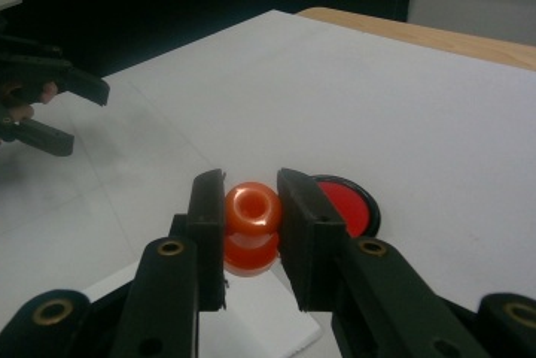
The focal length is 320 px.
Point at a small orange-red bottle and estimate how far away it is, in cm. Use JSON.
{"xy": [252, 203], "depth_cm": 9.7}
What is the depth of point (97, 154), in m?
0.34
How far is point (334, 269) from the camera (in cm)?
7.5
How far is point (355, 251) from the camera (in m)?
0.07
